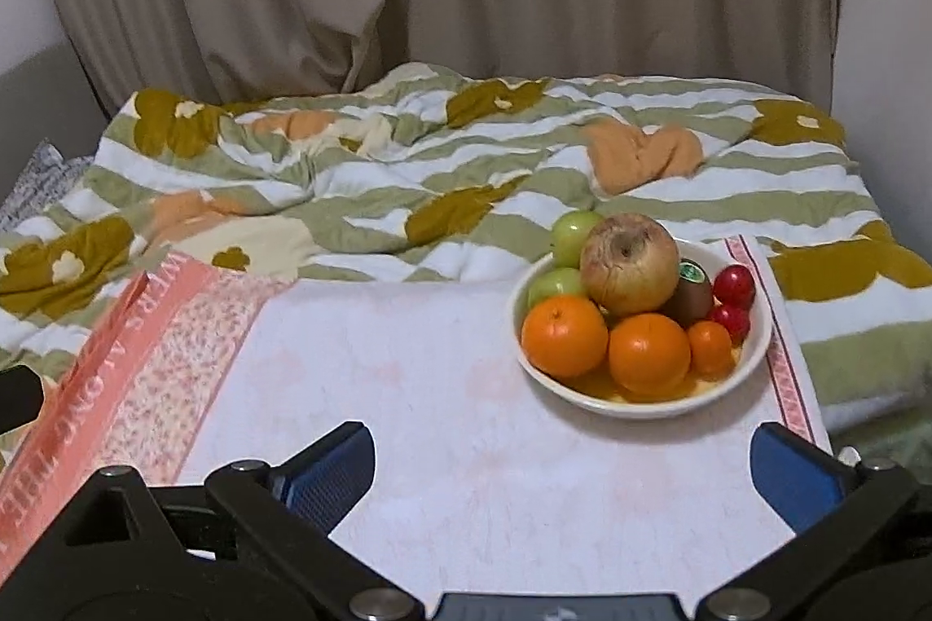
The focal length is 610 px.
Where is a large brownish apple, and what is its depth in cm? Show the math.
Location: (629, 265)
Opposite edges: (618, 214), (639, 313)
Size in the image = sqrt((639 - 618)^2 + (313 - 214)^2) = 101 px
Actual size: about 7.2 cm
Depth = focal length * actual size / size in the image = 610 * 7.2 / 101 = 43.5 cm
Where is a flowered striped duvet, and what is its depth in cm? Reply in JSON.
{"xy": [428, 175], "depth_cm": 108.9}
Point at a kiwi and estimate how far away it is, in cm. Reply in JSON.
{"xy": [692, 295], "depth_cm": 45.2}
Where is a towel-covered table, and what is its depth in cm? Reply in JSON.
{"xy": [428, 403], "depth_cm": 44.0}
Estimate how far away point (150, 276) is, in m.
0.575
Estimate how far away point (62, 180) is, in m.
1.145
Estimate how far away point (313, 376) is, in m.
0.467
